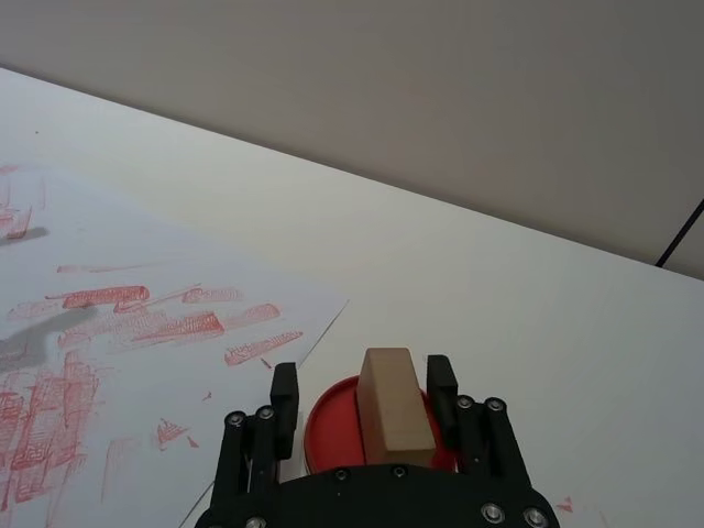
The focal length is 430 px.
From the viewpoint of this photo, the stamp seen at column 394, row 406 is 168 mm away.
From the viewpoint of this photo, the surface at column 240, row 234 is 303 mm away.
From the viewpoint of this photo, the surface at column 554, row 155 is 307 mm away.
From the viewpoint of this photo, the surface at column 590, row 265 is 309 mm away.
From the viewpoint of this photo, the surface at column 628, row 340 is 266 mm away.
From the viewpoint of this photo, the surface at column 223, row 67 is 371 mm away.
